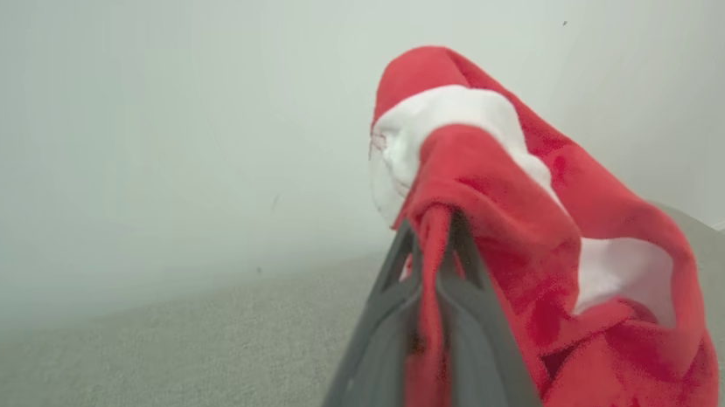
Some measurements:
Query: Does the camera see pixel x=209, y=348 from a shorter distance than pixel x=372, y=25? (Y/N)
Result: Y
Query: Does the camera see pixel x=23, y=209 from a shorter distance than pixel x=250, y=359? (Y/N)
Result: N
Query: Does the camera see pixel x=43, y=381 from a shorter distance than pixel x=24, y=188? (Y/N)
Result: Y
Query: Camera distance of pixel x=57, y=246?
Result: roughly 44.7cm
Query: In the actual world, pixel x=372, y=25 is how far from pixel x=24, y=188?
Result: roughly 35.9cm
